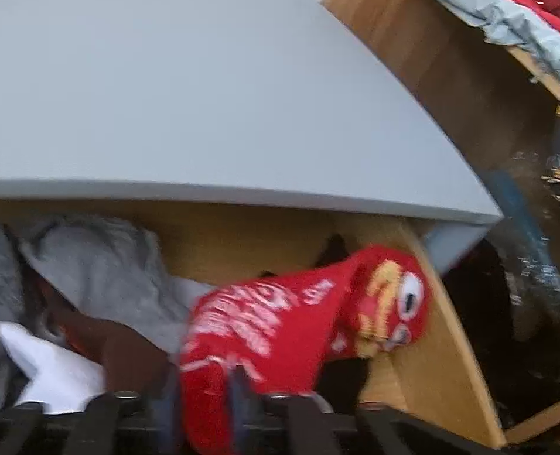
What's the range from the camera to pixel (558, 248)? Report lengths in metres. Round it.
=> ~0.59 m.
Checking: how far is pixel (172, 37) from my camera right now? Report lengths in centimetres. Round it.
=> ~25 cm.
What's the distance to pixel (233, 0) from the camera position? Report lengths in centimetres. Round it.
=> ~34 cm.
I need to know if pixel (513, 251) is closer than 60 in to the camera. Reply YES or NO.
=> YES.
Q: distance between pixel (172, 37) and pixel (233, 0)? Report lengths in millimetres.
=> ~124 mm.
